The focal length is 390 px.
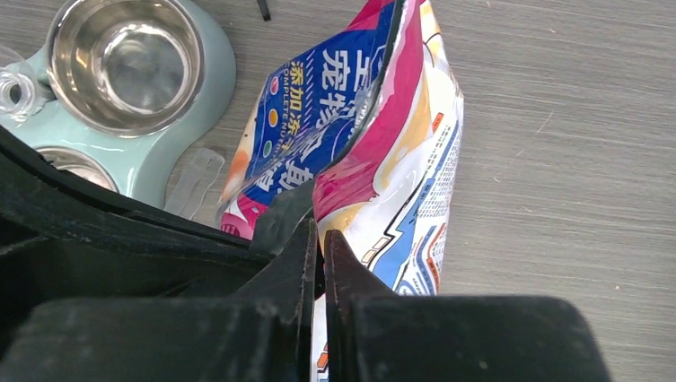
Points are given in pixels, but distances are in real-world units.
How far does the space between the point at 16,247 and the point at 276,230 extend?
0.075 m

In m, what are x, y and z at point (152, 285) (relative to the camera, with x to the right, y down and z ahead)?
(-0.054, 0.028, 0.112)

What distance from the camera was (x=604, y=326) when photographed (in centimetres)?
44.3

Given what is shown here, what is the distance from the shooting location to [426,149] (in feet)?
0.551

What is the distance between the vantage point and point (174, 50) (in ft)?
1.205

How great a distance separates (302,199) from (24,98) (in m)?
0.311

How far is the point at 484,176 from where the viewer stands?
42.0 centimetres

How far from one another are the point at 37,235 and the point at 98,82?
33.7 centimetres

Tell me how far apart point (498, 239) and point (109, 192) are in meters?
0.402

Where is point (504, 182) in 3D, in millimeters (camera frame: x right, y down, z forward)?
(180, -9, 422)

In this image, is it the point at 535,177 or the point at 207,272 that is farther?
the point at 535,177

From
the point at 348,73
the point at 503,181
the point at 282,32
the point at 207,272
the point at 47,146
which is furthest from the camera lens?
the point at 503,181

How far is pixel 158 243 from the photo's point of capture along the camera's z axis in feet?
0.344

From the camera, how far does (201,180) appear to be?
0.387 metres

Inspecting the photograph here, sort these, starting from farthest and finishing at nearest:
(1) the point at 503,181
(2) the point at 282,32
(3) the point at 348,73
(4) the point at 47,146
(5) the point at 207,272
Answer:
(1) the point at 503,181 → (2) the point at 282,32 → (4) the point at 47,146 → (3) the point at 348,73 → (5) the point at 207,272

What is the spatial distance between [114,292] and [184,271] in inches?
0.77

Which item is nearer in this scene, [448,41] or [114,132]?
[114,132]

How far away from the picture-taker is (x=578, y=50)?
1.371 ft

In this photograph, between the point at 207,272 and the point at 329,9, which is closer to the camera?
the point at 207,272

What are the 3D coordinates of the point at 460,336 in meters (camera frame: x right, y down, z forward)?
(0.010, 0.012, 0.033)

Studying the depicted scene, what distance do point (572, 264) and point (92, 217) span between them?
1.564 ft

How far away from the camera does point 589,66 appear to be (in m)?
0.420

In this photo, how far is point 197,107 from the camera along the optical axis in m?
0.346
